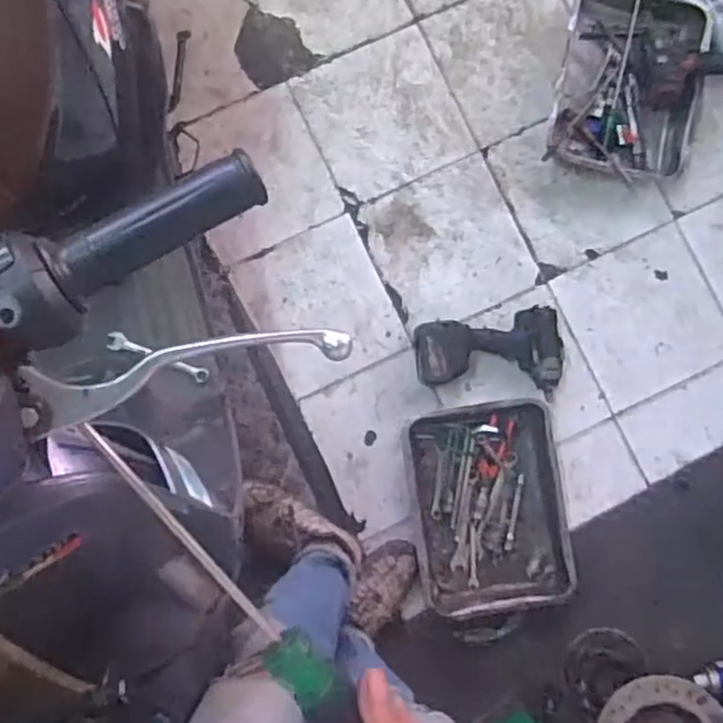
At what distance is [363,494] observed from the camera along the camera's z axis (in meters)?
1.39

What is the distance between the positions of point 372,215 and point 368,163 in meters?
0.11

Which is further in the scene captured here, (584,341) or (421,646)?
(421,646)

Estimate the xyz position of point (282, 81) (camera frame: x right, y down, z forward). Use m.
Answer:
(-0.162, -0.580, 1.395)

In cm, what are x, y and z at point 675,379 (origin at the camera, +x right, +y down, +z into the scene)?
(63.3, 3.3, 143.2)

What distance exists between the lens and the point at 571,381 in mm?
1414

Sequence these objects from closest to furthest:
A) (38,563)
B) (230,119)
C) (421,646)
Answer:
(38,563) < (230,119) < (421,646)

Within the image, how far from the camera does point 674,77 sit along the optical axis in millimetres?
1377

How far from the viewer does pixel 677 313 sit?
1.45 metres

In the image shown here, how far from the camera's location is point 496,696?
1575 millimetres

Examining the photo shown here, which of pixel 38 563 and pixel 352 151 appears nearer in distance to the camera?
pixel 38 563

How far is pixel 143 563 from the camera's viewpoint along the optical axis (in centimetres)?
60.9

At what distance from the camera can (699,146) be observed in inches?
55.98

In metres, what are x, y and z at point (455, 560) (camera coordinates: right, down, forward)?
(0.183, 0.388, 1.399)

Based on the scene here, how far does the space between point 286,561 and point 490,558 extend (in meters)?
0.41

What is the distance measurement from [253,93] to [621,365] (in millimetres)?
932

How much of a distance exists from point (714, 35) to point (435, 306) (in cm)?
78.2

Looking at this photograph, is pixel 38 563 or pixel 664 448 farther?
pixel 664 448

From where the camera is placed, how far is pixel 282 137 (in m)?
1.38

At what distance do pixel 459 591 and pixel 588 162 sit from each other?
89.4 centimetres

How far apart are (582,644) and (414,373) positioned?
2.065 ft

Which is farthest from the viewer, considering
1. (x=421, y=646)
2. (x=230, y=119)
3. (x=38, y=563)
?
(x=421, y=646)

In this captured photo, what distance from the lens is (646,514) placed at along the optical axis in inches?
57.83
